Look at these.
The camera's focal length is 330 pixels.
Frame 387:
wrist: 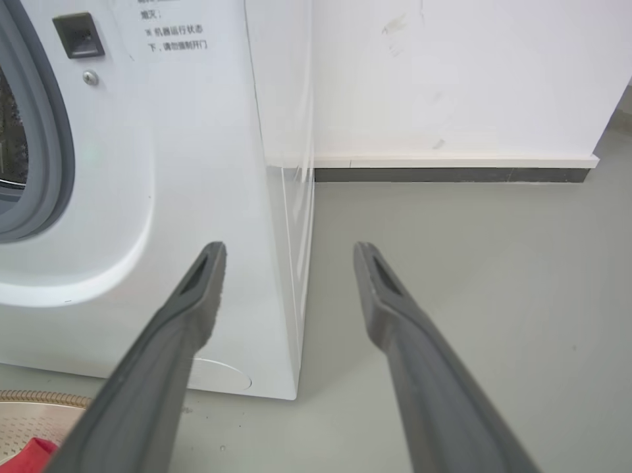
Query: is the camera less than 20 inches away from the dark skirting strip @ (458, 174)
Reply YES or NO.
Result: NO
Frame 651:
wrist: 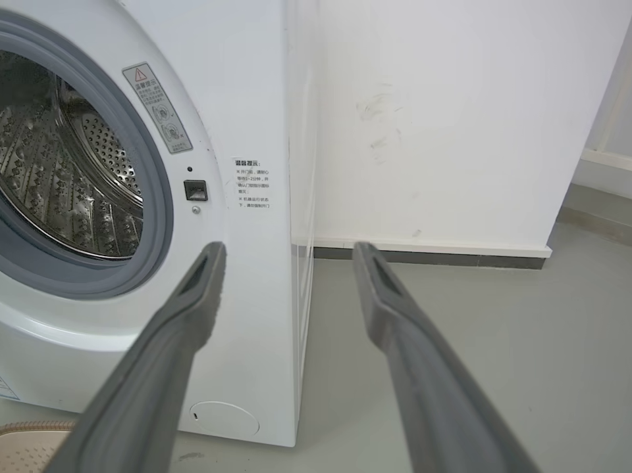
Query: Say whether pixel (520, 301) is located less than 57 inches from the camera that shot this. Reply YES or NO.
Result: YES
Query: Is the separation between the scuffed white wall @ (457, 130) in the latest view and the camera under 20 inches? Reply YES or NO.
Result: NO
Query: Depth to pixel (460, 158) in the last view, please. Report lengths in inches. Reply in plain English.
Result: It's roughly 35.0 inches from the lens.
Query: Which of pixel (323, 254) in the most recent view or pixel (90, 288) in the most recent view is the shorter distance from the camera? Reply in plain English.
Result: The closer one is pixel (90, 288) in the most recent view.
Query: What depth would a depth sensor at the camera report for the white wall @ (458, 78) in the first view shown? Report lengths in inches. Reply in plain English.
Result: Somewhere near 28.6 inches.
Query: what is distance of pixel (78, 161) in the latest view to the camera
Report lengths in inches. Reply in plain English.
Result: Around 27.7 inches.
